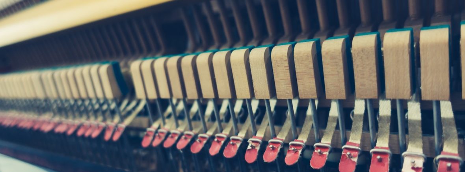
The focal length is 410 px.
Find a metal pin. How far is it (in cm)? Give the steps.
Position in the image: (400, 125)
Edge pixels: (399, 99), (402, 158)
Size in pixels = √((402 − 399)² + (158 − 99)²) = 59 px
Physical size ≈ 2.7 cm
Distance = focal length × physical size / size in pixels = 410 × 2.7 / 59 = 18.8 cm
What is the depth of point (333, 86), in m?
0.188
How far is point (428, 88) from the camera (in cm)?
16.8
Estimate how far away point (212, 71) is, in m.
0.228
